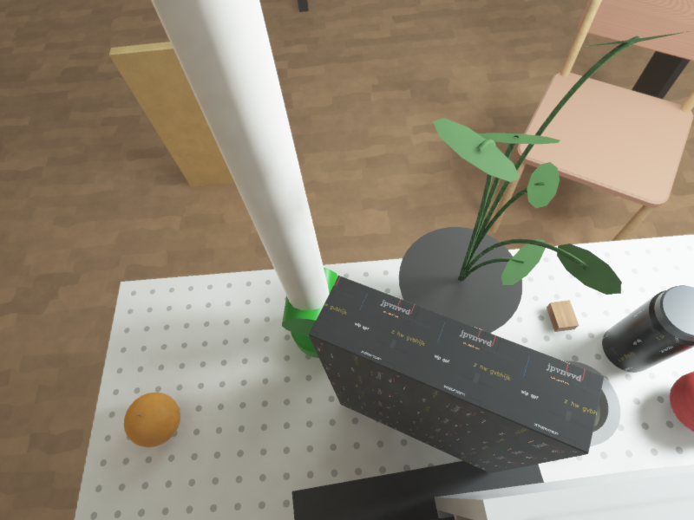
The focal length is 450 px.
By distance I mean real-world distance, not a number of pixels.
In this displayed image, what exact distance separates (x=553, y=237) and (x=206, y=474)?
1.576 metres

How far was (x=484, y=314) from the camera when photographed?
517 millimetres

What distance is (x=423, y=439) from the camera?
556 millimetres

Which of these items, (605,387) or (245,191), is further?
(605,387)

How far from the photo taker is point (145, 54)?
4.586 feet

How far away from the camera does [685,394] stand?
21.09 inches

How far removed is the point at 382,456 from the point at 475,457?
0.423ft

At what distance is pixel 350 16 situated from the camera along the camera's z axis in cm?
247.1

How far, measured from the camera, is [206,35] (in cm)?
20.8

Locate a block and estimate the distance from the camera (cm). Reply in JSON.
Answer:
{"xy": [562, 315], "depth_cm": 62.6}

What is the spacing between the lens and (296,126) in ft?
6.965

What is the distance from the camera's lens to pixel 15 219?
6.503ft

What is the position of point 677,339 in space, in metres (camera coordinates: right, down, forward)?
(0.359, 0.086, 0.489)

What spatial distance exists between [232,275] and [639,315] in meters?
0.556

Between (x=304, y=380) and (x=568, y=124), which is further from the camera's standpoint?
(x=568, y=124)

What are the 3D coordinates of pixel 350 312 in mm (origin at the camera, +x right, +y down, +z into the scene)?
(3, 41, 348)

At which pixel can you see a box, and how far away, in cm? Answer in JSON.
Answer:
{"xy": [453, 381], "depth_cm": 31.9}

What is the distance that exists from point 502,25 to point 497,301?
7.588 ft

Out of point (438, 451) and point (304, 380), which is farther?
point (304, 380)
